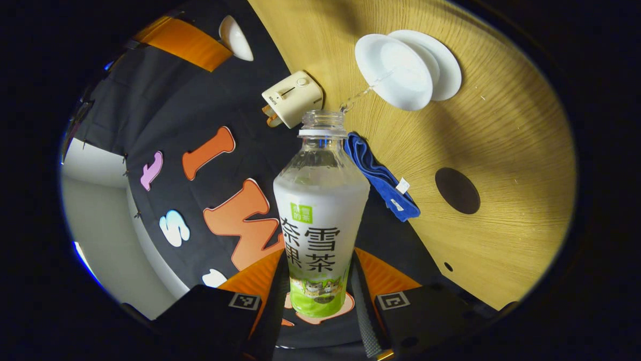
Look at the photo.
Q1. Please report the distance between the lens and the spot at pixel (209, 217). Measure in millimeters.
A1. About 606 mm.

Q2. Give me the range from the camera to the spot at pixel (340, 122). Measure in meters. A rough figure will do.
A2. About 0.09 m.

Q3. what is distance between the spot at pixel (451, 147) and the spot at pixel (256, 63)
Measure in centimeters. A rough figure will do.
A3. About 73 cm.

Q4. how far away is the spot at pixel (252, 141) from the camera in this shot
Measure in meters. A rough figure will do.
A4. About 0.65 m.

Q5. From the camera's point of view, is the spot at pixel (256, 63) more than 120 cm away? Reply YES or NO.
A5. NO.

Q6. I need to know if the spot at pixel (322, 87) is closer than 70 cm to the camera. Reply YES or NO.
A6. YES.

